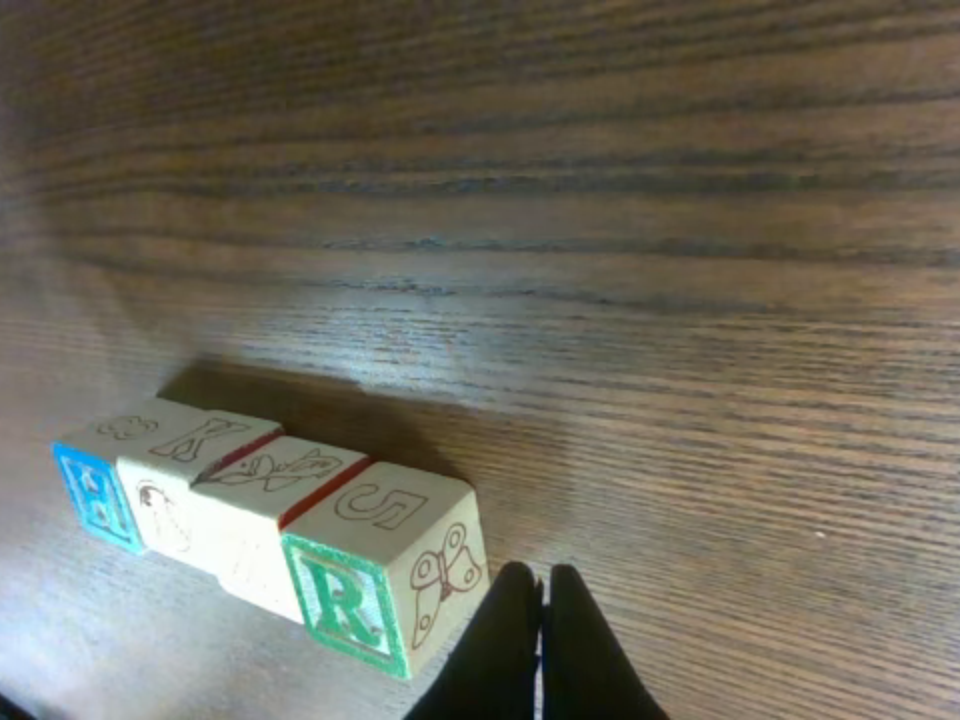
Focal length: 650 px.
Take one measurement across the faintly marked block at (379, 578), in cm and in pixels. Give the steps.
True span ≈ 4.5 cm
Endpoints: (308, 630), (477, 508)
Span in the image = √((477 - 308)² + (630 - 508)²) = 208 px
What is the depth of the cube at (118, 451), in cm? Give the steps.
True span ≈ 3.7 cm
Endpoints: (85, 527), (140, 402)
Span in the image = √((140 - 85)² + (527 - 402)²) = 137 px
Distance from the camera = focal length · true span / span in the image = 650 · 3.7 / 137 = 17.6 cm
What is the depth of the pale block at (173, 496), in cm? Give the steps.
True span ≈ 3.8 cm
Endpoints: (148, 547), (217, 412)
Span in the image = √((217 - 148)² + (547 - 412)²) = 152 px
Distance from the camera = focal length · true span / span in the image = 650 · 3.8 / 152 = 16.2 cm
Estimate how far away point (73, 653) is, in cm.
34.9
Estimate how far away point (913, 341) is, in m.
0.090
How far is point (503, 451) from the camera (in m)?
0.137
